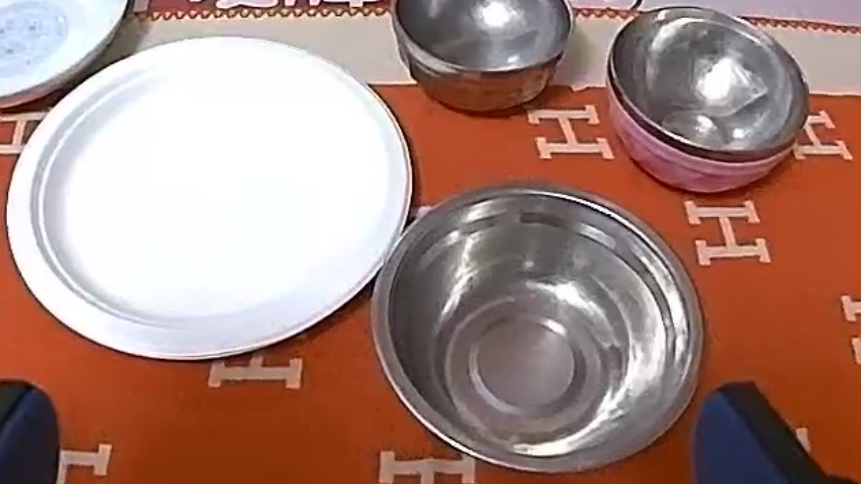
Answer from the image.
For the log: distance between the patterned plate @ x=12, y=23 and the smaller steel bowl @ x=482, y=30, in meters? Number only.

0.334

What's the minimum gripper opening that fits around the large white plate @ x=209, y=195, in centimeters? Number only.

22.4

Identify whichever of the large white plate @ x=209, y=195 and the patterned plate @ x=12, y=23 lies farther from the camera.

patterned plate

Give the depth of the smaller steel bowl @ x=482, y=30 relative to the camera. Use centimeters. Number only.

51.9

